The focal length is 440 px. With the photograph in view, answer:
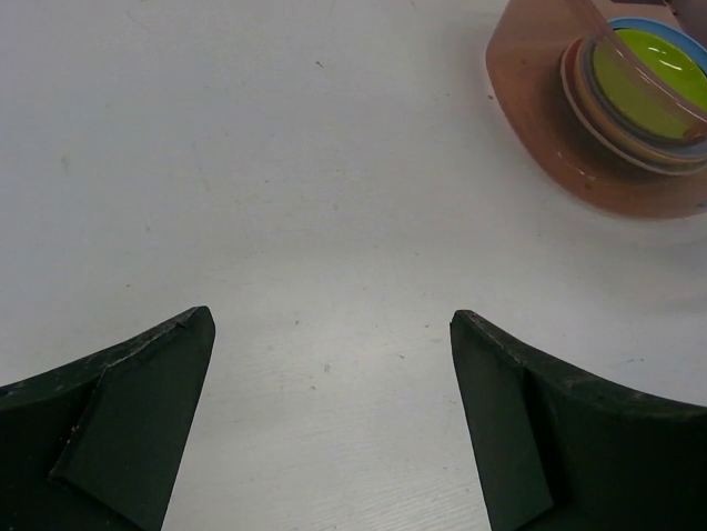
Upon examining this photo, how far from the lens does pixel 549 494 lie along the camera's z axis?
0.078 m

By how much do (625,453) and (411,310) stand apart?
335 mm

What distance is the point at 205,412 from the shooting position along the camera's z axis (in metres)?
0.322

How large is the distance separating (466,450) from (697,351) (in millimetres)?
281

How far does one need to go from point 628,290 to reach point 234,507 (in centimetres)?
42.7

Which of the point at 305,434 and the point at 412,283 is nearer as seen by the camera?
the point at 305,434

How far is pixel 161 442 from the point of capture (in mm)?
109

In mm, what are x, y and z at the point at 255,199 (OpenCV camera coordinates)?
(-89, -60, 398)

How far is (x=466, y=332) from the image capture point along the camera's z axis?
5.12 inches

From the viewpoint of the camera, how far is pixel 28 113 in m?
0.380

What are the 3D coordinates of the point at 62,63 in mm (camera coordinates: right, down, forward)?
(-276, -191, 406)

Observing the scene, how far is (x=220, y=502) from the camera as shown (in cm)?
30.2

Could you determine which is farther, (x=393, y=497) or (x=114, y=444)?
(x=393, y=497)

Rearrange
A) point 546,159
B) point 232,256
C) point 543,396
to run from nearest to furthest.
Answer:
point 543,396
point 232,256
point 546,159

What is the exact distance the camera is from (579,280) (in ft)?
1.464

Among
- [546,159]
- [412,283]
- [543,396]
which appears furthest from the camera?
[546,159]

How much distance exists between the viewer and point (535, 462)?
83 millimetres

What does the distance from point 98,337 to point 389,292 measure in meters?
0.238

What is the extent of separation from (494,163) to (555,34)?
0.716ft

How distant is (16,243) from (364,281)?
0.931 feet

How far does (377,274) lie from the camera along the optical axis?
39.7 cm

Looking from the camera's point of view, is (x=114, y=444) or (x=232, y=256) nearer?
(x=114, y=444)

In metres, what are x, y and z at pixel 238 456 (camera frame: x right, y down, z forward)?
(-0.085, 0.140, 0.316)
